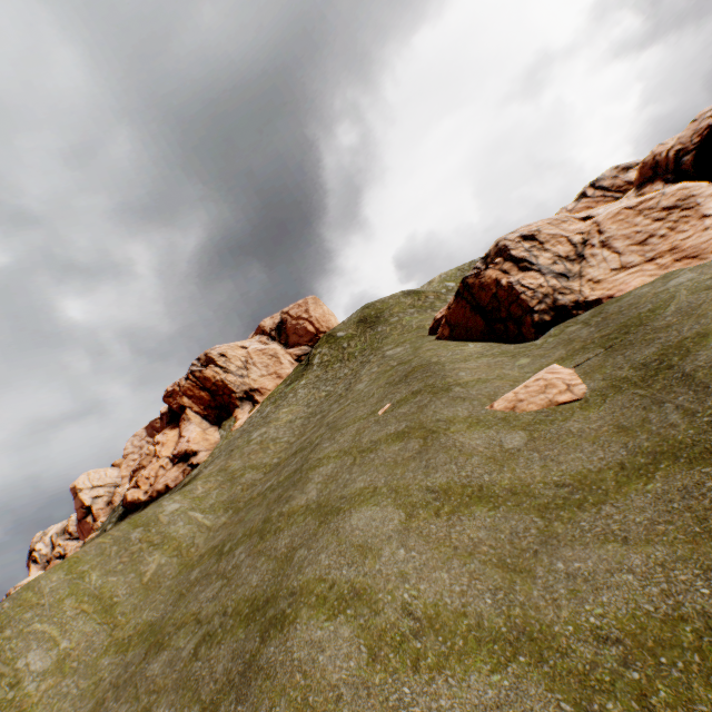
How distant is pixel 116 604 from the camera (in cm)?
1436

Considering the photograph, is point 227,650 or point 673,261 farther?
point 673,261

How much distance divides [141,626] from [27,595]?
6.20 metres

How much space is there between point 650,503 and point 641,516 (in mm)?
316

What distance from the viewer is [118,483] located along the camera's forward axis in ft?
166

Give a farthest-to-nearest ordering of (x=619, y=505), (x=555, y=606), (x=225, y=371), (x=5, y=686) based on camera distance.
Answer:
(x=225, y=371) → (x=5, y=686) → (x=619, y=505) → (x=555, y=606)

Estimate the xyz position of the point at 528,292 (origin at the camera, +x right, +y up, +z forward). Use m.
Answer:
(8.85, 3.27, 18.20)

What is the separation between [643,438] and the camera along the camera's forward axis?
761 cm

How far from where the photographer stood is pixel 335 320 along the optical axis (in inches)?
2105

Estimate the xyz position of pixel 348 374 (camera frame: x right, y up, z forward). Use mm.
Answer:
(-667, -1694, 32844)

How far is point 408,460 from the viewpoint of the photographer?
459 inches

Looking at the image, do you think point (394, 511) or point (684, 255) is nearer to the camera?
point (394, 511)

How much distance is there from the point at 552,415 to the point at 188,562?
16.2 meters

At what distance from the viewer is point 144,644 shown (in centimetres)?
1168

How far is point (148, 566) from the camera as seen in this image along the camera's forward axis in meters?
16.1

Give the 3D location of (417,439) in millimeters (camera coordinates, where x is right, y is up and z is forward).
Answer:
(2167, -2947, 12492)

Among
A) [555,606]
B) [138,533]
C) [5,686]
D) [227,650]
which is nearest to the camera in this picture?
[555,606]

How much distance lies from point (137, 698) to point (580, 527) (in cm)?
1172

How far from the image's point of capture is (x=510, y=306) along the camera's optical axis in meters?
19.2

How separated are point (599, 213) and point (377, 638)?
23985 millimetres

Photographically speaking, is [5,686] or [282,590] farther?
[5,686]

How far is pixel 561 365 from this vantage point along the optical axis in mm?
12875

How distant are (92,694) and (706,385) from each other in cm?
1847
